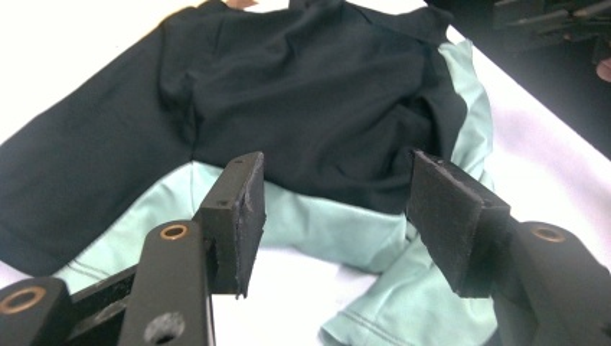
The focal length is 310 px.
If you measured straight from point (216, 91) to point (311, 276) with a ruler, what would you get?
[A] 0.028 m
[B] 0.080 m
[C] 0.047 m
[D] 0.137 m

D

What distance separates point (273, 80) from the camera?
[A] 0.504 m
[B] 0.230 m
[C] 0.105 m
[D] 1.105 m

B

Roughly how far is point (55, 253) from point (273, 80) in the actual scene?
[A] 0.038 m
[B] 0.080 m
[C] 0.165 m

C

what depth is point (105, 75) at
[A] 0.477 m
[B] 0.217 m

B

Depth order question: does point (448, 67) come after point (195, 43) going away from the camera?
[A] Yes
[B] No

A

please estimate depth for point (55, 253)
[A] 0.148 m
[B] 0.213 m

A

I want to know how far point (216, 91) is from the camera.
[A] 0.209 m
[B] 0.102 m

A

